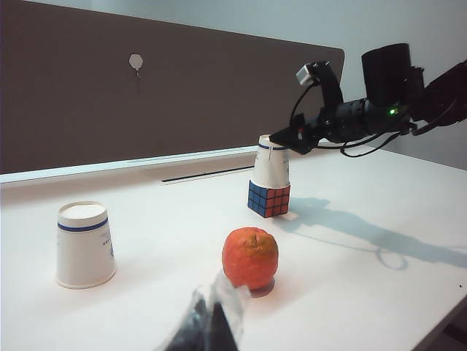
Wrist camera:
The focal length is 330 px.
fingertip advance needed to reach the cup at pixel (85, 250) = 8.6 inches
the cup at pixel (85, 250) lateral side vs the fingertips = left
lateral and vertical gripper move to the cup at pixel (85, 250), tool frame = left by 6.5 inches and down by 6.8 inches
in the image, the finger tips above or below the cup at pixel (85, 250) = below
